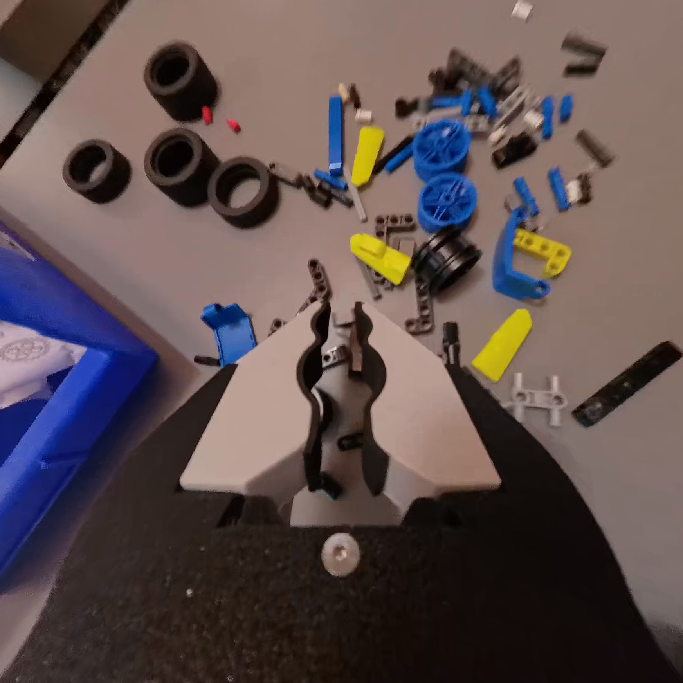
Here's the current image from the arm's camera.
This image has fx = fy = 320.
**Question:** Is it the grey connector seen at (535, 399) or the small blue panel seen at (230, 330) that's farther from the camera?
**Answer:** Probably the small blue panel.

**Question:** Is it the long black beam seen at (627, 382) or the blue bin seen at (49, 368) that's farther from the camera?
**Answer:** Probably the blue bin.

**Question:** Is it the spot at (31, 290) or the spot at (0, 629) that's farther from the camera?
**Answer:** Probably the spot at (0, 629).

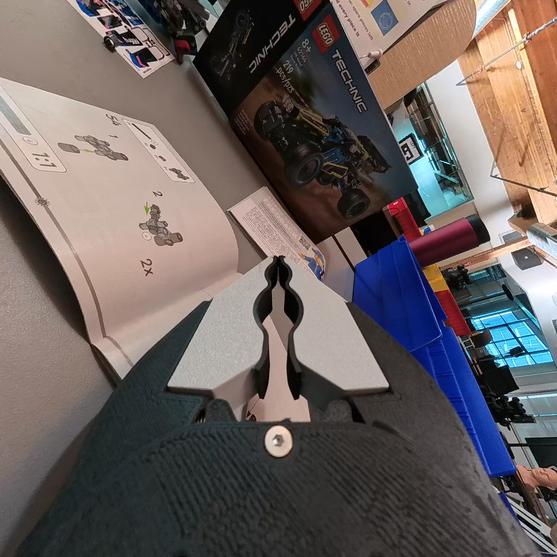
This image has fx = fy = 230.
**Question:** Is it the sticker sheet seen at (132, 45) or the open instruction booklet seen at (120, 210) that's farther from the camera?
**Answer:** Probably the sticker sheet.

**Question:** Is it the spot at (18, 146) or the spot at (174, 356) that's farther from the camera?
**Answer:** Probably the spot at (18, 146).

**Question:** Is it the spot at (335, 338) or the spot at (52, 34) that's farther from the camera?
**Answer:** Probably the spot at (52, 34).

